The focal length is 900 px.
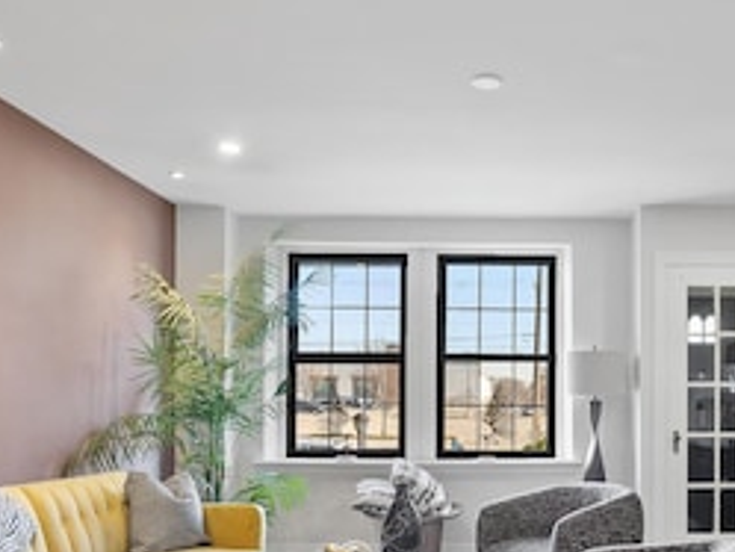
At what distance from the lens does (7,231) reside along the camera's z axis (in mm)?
4563

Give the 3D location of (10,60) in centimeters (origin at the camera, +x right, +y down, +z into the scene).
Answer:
(-134, -80, 403)

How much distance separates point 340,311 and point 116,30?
324cm

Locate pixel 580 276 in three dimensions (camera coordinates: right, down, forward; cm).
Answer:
(151, 0, 625)

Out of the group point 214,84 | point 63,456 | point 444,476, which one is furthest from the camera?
point 444,476

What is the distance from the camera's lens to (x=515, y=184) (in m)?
5.44

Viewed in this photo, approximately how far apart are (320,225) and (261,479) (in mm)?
1812

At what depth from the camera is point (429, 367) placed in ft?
20.9

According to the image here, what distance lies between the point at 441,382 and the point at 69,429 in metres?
2.49

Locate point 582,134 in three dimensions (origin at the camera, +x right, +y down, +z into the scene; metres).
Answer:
(1.07, -0.69, 4.43)

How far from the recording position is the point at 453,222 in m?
6.43

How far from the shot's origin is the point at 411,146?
15.7 ft

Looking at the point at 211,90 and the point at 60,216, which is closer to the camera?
the point at 211,90

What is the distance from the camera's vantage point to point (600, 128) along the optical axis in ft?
14.2

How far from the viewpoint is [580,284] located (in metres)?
6.24

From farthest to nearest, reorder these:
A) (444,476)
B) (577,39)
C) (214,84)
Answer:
(444,476), (214,84), (577,39)

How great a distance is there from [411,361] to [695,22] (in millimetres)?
3663

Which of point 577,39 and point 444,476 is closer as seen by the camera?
point 577,39

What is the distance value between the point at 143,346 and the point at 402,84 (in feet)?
8.99

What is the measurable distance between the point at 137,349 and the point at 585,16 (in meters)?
3.64

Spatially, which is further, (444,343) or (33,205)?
(444,343)

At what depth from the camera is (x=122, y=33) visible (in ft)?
12.0

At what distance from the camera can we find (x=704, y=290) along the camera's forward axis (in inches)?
223
